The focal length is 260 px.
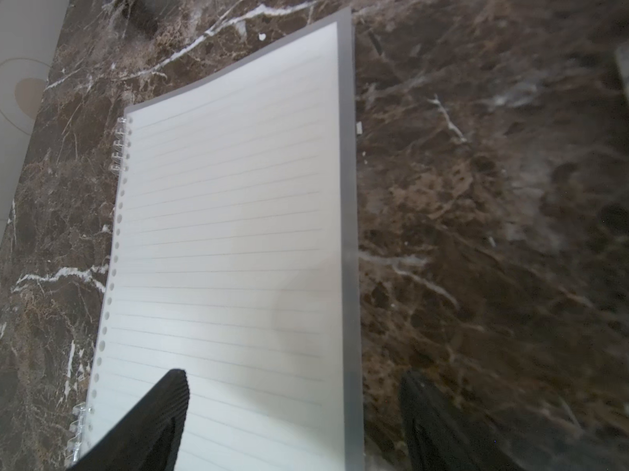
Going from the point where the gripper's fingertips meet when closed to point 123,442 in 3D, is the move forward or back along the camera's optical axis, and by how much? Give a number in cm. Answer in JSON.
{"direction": "back", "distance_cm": 3.5}

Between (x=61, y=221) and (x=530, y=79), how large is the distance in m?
0.36

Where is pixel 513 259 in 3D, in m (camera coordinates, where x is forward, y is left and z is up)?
(0.101, -0.070, -0.008)

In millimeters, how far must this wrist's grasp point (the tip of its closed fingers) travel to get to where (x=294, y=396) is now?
31

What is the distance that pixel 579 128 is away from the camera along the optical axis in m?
0.10

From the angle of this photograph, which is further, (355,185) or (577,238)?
(355,185)

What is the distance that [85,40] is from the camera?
0.942 feet

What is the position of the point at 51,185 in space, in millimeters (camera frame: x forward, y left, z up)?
(260, 285, 51)

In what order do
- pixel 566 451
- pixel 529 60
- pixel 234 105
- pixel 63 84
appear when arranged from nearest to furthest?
pixel 566 451 < pixel 529 60 < pixel 234 105 < pixel 63 84

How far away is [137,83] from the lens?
0.22 metres

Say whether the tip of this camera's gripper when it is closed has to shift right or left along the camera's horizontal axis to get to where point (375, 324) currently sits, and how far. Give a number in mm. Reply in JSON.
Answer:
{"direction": "right", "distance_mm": 34}

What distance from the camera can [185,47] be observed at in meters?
0.20

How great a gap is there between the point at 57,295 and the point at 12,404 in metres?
0.11

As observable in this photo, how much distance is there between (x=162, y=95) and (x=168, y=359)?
0.614 ft

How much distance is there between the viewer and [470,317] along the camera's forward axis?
0.10 meters

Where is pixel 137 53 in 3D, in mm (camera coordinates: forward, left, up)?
(233, 167, 160)

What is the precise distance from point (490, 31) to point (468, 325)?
0.11m

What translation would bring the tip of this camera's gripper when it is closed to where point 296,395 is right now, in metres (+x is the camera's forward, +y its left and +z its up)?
(0.024, 0.000, -0.017)

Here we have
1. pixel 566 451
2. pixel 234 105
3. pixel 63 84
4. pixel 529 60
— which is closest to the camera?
pixel 566 451

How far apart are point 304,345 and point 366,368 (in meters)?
0.03

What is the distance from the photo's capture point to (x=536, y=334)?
3.75 inches

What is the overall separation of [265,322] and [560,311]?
0.11m

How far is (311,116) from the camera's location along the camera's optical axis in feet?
0.47

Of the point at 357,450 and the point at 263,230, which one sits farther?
the point at 263,230

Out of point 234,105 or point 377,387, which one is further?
point 234,105

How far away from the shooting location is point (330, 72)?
0.475 ft

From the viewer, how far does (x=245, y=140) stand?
0.16 meters
